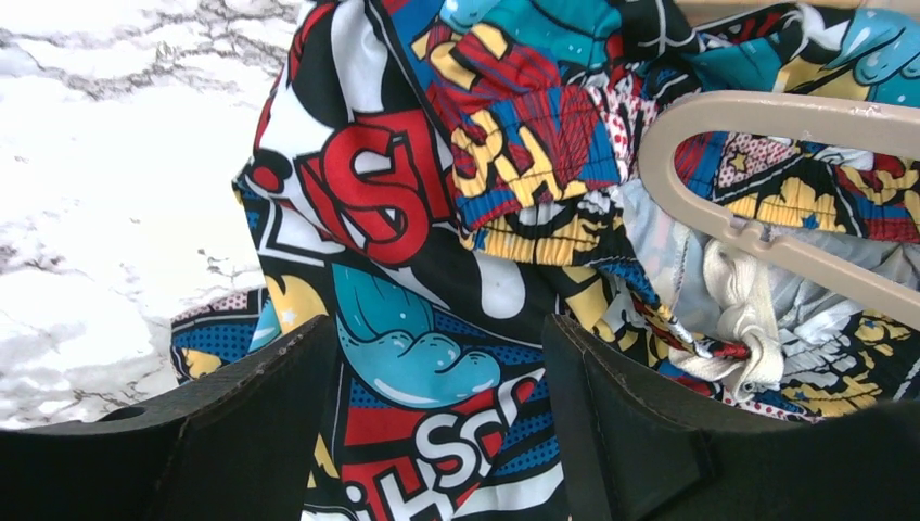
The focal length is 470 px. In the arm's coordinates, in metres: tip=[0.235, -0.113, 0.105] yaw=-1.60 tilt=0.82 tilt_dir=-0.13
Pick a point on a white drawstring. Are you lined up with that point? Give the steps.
White drawstring: pixel (736, 276)
Spot straight below the gripper: (434, 307)
Offset right in the image ≈ 0.148 m
Offset up in the image ≈ 0.009 m
Image right, in the arm's axes = (cos(yaw), sin(yaw)) = (cos(-1.60), sin(-1.60)) = (-0.029, -1.000)
Image up, in the arm's axes = (-sin(yaw), cos(yaw)) = (1.000, -0.029)
Move = offset right * image right + offset up * image up = 0.148 * (-0.029, -1.000) + 0.009 * (1.000, -0.029) = (0.005, -0.148) m
New position = tip + move = (0.235, -0.113) + (0.005, -0.148) = (0.240, -0.261) m
Distance to move = sqrt(0.005^2 + (-0.148)^2) = 0.148 m
Lined up (within 0.02 m)? 0.148 >= 0.02, so no
